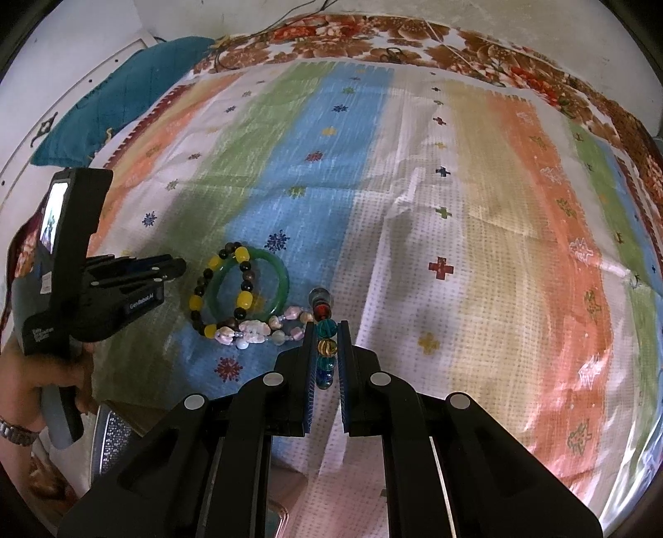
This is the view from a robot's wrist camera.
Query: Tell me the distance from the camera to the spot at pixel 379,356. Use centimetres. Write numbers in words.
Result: seventeen centimetres
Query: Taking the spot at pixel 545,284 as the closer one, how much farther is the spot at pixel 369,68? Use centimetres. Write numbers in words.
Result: twenty-two centimetres
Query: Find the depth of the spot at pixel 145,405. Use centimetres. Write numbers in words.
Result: sixteen centimetres
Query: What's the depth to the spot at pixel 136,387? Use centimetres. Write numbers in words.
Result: sixteen centimetres
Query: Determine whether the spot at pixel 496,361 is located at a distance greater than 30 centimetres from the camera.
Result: nope
